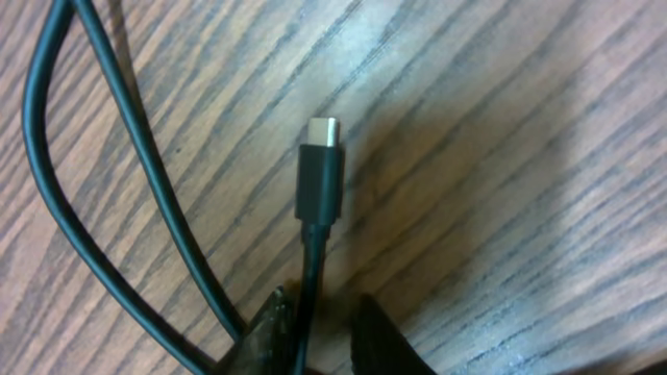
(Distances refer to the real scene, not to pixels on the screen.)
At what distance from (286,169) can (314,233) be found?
0.019m

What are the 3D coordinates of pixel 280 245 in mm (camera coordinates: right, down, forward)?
(-14, 17, 98)

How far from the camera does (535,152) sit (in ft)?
0.268

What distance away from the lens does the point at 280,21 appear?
87mm

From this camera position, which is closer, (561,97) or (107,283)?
(561,97)

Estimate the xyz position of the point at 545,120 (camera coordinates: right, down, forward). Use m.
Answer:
(0.051, -0.016, 0.080)

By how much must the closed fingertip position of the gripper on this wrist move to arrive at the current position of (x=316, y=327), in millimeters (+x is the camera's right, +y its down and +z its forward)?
(-4, 7, 5)

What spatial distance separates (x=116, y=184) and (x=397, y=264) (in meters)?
0.088

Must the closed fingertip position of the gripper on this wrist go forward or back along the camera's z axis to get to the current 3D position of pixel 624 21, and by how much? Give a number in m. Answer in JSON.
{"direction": "back", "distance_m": 0.021}

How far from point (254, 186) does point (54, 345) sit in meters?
0.098

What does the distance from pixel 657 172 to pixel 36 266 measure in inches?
7.21

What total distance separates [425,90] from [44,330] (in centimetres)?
15.1

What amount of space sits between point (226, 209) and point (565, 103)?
92mm

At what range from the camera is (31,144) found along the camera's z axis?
103 millimetres

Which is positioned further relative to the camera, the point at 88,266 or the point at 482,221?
the point at 88,266

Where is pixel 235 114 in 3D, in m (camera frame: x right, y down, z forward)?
(-0.026, -0.020, 0.094)

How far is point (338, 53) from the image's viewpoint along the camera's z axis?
0.086 meters

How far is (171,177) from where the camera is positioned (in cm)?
10.0

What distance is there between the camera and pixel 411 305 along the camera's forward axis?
9.4 cm

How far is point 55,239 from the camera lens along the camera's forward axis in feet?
0.367

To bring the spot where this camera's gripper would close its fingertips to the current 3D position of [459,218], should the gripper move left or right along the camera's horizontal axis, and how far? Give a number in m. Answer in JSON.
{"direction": "right", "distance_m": 0.033}

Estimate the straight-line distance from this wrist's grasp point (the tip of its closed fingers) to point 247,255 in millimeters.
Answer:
29

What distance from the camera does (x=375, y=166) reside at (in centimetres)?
8.9

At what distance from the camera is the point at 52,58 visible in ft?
0.326
